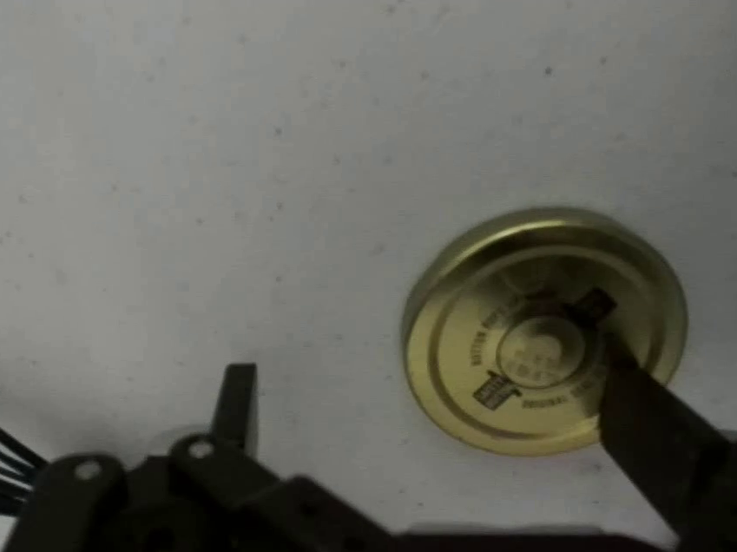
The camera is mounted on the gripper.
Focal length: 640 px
Input: Splitting the photo down the middle, which half would be wrong to throw away if the lid is needed, left or right?
(A) right
(B) left
Output: A
Input: To get the lid out of the picture by the shortest sideways route, do I slide it right or left?
(A) left
(B) right
Output: B
